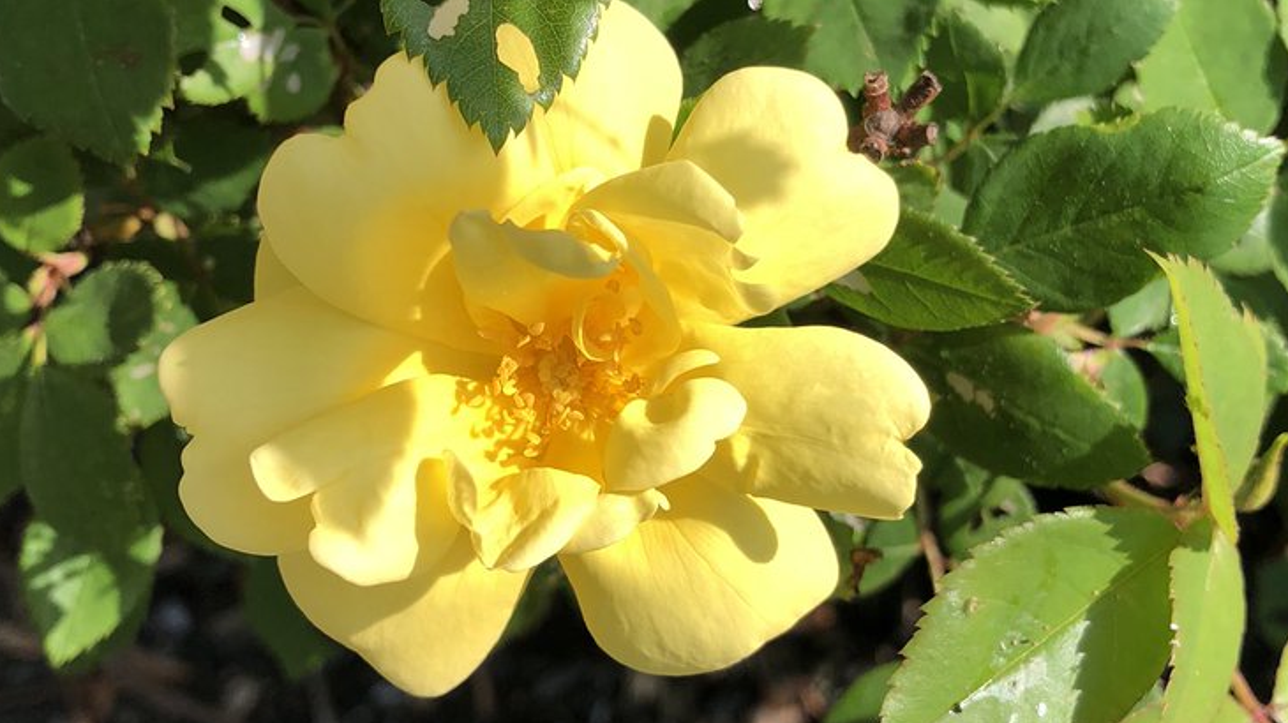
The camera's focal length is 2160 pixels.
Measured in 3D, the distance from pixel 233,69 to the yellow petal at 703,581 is 8.5 cm.
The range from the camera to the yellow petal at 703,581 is 20.6 cm.
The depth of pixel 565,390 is 21.3 cm.
